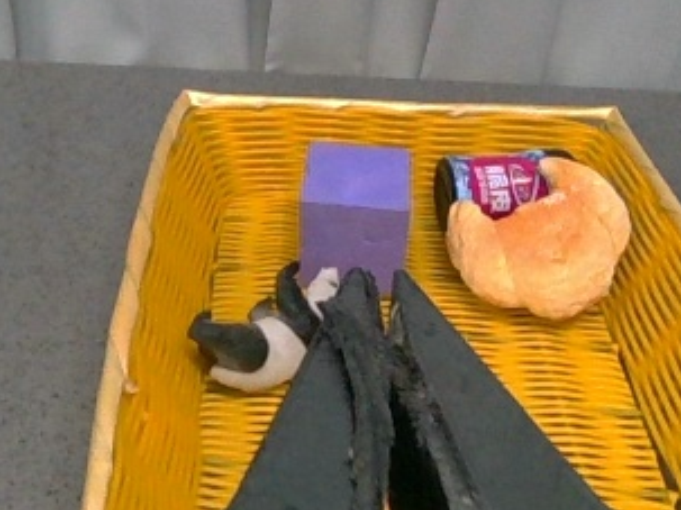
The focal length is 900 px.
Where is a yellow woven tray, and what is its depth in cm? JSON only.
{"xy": [666, 376], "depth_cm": 43.1}
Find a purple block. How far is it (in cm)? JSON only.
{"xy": [356, 203], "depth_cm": 46.2}
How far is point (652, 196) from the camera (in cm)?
49.5
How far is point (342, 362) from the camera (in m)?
0.08
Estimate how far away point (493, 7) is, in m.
0.68
